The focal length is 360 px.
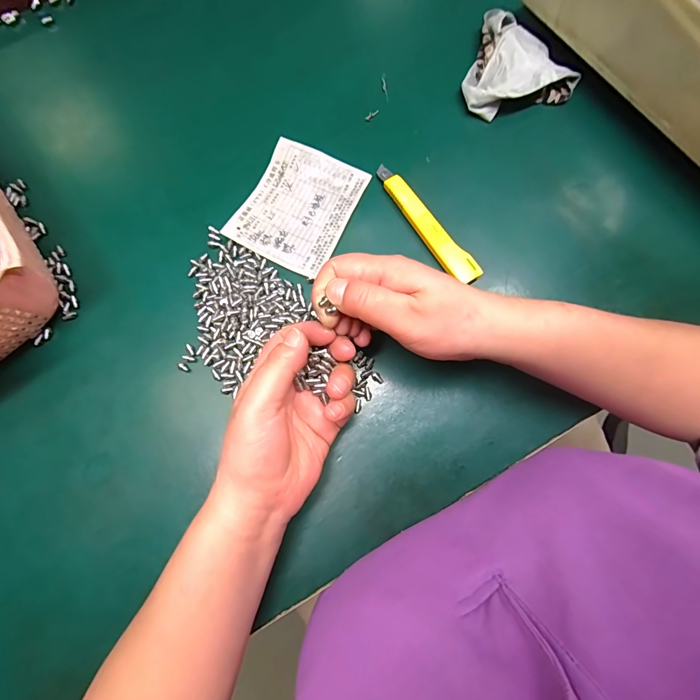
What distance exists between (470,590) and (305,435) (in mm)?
127

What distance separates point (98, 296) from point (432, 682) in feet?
1.152

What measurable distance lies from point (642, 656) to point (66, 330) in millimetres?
408

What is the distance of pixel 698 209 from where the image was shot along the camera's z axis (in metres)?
0.312

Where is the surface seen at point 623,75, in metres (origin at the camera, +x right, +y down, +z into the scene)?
(0.227, -0.227, 0.300)

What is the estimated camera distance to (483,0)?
354 millimetres

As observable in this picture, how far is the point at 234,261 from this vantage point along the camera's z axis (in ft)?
0.986

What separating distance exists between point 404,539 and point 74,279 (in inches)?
13.13

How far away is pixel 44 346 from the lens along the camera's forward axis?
292 millimetres

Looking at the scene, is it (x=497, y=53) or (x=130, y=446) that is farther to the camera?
(x=497, y=53)

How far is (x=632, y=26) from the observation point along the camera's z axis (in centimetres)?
27.8

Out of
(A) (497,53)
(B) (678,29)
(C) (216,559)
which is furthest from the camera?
(A) (497,53)

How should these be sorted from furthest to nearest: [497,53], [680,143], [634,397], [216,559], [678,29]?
[497,53]
[680,143]
[678,29]
[634,397]
[216,559]

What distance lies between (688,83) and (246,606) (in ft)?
1.543

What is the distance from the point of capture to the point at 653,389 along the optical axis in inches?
8.80

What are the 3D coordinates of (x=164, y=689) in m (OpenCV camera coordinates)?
(-0.096, 0.175, 0.187)

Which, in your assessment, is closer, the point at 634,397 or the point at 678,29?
the point at 634,397

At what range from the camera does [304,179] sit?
0.321 m

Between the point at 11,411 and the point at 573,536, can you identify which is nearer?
the point at 573,536

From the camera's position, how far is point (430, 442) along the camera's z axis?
0.888 ft

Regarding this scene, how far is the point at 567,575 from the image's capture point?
0.183 m

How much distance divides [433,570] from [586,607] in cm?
7.6

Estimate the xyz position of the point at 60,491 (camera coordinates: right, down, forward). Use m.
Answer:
(-0.212, 0.104, 0.265)
